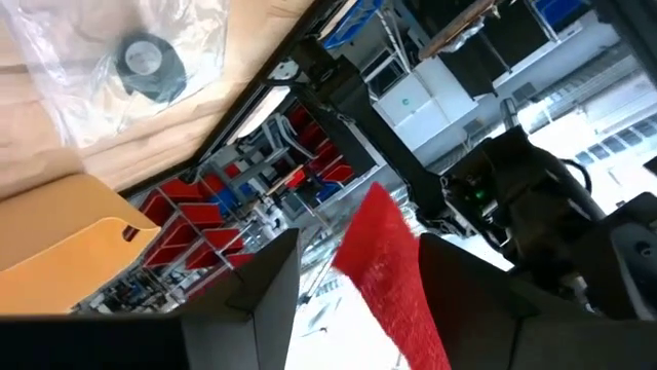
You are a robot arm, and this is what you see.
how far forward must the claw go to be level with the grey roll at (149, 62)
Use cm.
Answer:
27.2 cm
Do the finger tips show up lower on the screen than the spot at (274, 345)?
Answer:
no
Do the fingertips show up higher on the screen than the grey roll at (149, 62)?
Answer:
no
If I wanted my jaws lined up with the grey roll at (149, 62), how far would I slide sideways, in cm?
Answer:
left by 20.1 cm
